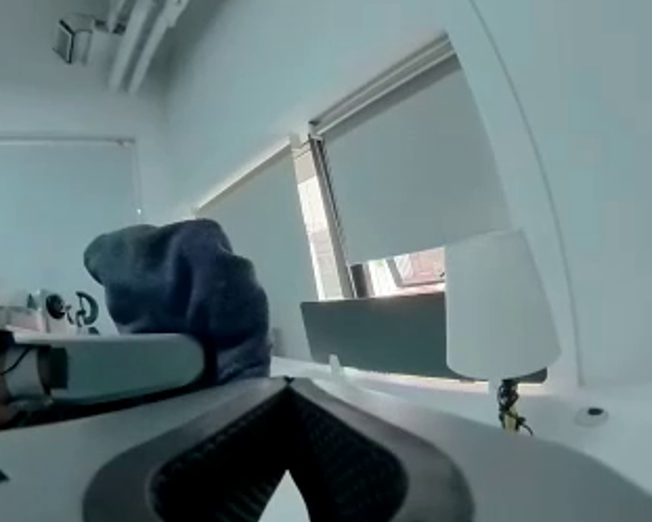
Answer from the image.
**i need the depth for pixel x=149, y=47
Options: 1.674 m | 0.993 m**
1.674 m

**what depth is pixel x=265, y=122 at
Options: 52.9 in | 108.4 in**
52.9 in

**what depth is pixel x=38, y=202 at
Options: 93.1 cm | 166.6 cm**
166.6 cm

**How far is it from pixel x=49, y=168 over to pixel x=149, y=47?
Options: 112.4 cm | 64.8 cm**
112.4 cm

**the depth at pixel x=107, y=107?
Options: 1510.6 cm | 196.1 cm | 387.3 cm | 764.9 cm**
196.1 cm

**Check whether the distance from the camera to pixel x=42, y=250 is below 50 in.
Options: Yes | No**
No

